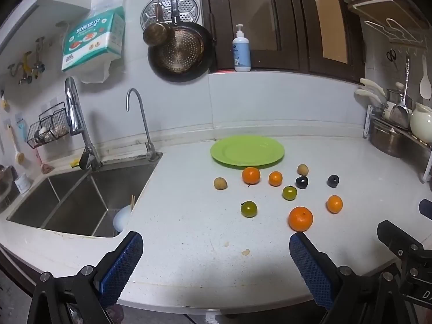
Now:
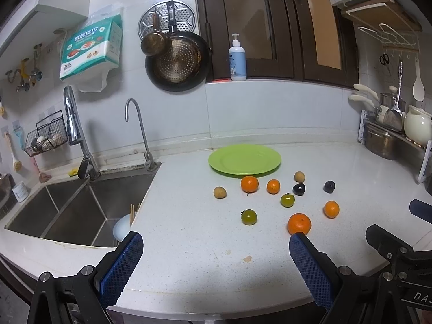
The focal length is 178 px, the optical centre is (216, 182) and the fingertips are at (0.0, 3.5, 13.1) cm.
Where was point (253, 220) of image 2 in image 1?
[253, 212]
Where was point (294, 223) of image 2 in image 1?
[295, 216]
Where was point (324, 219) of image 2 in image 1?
[327, 214]
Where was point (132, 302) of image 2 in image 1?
[126, 293]
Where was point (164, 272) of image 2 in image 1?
[159, 264]
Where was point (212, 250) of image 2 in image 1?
[209, 242]
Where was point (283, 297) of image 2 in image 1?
[281, 294]
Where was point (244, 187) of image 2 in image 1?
[246, 178]
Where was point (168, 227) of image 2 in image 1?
[166, 217]
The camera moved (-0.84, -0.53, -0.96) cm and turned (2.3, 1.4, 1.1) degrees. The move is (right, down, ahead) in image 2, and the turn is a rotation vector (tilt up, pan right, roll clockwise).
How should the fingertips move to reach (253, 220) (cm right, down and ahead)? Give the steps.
Match in image 1: (253, 212)
Lens distortion: small
With the camera's turn undone = (253, 212) rotated by (-2.3, -1.4, -1.1) degrees = (249, 219)
Parallax in x = 249 − 253 = -4 px, too small to triangulate
Depth ≈ 30.4 cm
Right of the camera ≈ 6.6 cm
Down from the camera ≈ 6.7 cm
Offset = (right, down, depth) − fingertips = (6.6, 6.7, 30.4) − (0.0, 3.5, 13.1) = (6.6, 3.2, 17.3) cm
Between the fingers? no
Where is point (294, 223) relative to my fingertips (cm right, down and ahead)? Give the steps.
Match in image 1: (295, 216)
Lens distortion: small
With the camera's turn undone = (295, 216) rotated by (-2.3, -1.4, -1.1) degrees = (291, 222)
Parallax in x = 291 − 294 = -3 px, too small to triangulate
Depth ≈ 26.3 cm
Right of the camera ≈ 12.6 cm
Down from the camera ≈ 6.6 cm
Offset = (right, down, depth) − fingertips = (12.6, 6.6, 26.3) − (0.0, 3.5, 13.1) = (12.6, 3.1, 13.2) cm
Between the fingers? no
